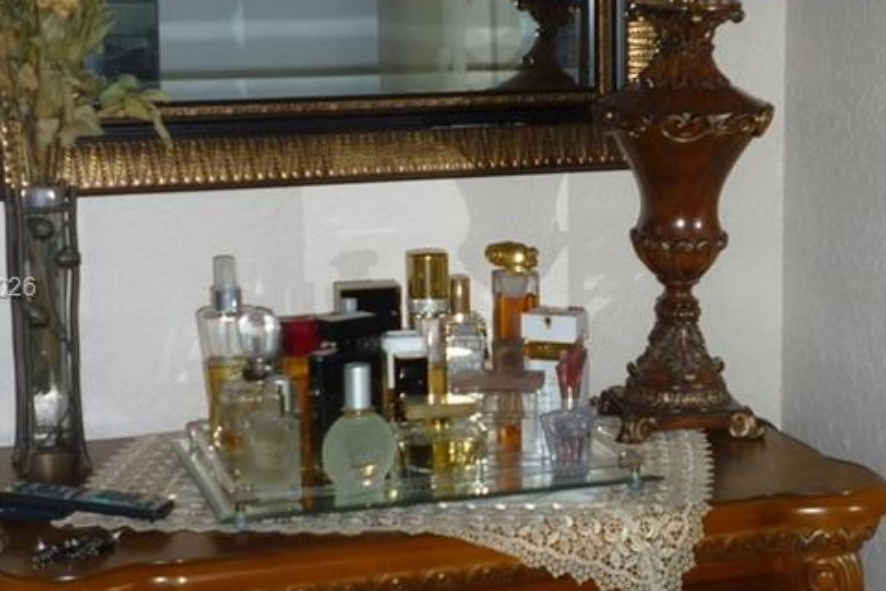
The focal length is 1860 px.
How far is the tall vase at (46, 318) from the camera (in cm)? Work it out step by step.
Edge pixels: (40, 186), (51, 487)
True span ≈ 27.4 cm
Span in the image = sqrt((51 - 40)^2 + (487 - 186)^2) = 301 px
Depth = focal length * true span / span in the image = 1860 * 27.4 / 301 = 169.3 cm
